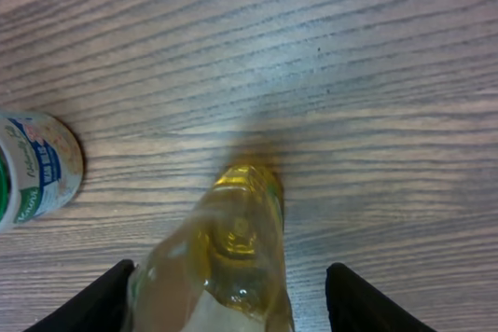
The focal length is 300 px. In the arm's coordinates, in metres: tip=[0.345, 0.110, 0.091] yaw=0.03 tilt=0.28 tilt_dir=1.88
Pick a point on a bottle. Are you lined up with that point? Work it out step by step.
Bottle: pixel (14, 167)
Where the gripper would land: (253, 198)
Error right in the image ≈ -0.112 m
Error up in the image ≈ 0.026 m
Image right, in the arm's axes = (cos(yaw), sin(yaw)) = (cos(0.03), sin(0.03)) = (1.000, 0.030)
Image up, in the arm's axes = (-sin(yaw), cos(yaw)) = (-0.030, 1.000)
Move = error right × image right + error up × image up = -0.112 × (1.000, 0.030) + 0.026 × (-0.030, 1.000) = (-0.113, 0.023) m
Goal = tip + move = (0.345, 0.110) + (-0.113, 0.023) = (0.232, 0.133) m
Distance to move = √((-0.113)² + 0.023²) = 0.115 m
Lined up (within 0.02 m)? 0.115 ≥ 0.02, so no
